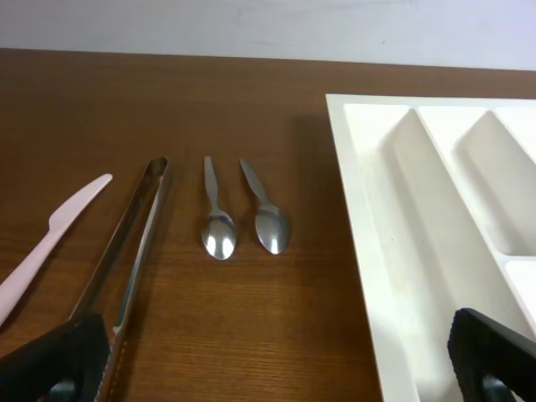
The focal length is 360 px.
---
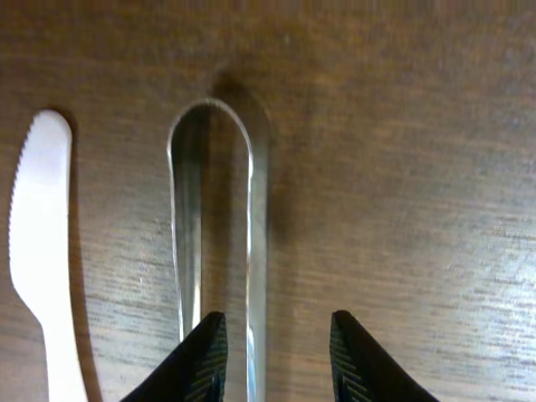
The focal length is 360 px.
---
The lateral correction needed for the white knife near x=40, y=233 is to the left.
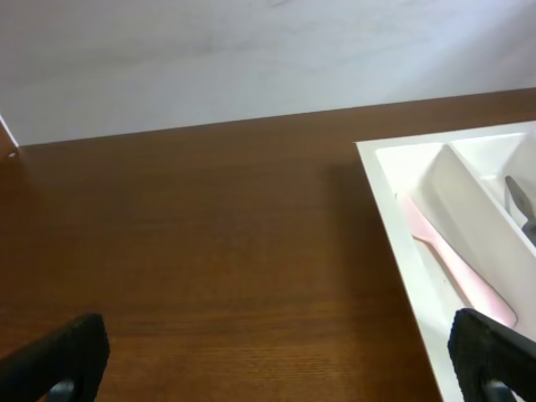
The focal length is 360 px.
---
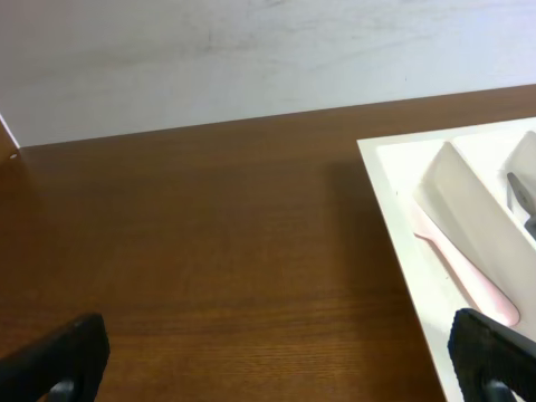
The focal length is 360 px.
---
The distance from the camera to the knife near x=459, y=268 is 0.30 metres.
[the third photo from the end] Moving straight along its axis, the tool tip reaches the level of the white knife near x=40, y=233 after 0.03 metres.
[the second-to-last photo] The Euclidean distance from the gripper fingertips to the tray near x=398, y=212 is 0.24 metres.
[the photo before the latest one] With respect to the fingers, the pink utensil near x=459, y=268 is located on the right.
